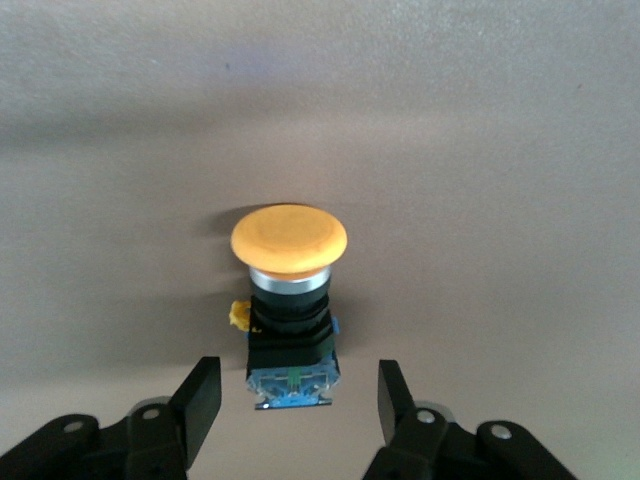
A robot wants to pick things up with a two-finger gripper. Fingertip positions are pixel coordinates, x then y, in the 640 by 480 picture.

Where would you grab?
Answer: [[202, 306], [357, 298]]

